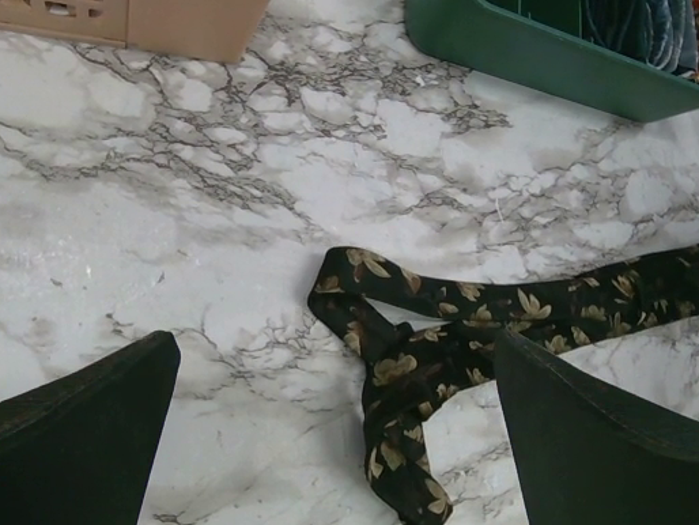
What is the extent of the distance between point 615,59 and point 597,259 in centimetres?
17.3

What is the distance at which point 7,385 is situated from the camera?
28.4 centimetres

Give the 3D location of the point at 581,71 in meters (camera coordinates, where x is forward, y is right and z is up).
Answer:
(0.415, 0.182, 0.150)

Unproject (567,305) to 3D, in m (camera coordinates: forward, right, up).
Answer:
(0.435, 0.180, -0.035)

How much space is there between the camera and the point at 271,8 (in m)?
0.37

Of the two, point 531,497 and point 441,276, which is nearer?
point 531,497

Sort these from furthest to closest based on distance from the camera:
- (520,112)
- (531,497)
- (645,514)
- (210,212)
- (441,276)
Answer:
1. (520,112)
2. (441,276)
3. (210,212)
4. (531,497)
5. (645,514)

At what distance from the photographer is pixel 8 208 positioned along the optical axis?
29.3 cm

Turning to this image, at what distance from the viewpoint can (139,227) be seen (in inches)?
12.58

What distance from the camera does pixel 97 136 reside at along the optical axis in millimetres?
315

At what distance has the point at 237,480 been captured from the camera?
1.076ft

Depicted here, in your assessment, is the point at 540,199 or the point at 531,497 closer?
the point at 531,497

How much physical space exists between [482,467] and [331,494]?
0.411 feet

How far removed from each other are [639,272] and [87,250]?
449mm

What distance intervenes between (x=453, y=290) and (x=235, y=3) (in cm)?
23.6

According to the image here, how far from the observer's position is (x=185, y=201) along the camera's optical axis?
1.090 ft

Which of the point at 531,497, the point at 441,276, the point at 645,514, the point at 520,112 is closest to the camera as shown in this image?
the point at 645,514

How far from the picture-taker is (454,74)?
0.43 m

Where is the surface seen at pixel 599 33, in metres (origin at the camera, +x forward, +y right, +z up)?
(0.407, 0.192, 0.176)

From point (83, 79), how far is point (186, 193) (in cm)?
8.7

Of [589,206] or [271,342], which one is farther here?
[589,206]

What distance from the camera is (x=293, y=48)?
1.221 feet

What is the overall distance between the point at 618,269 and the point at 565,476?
42.2cm
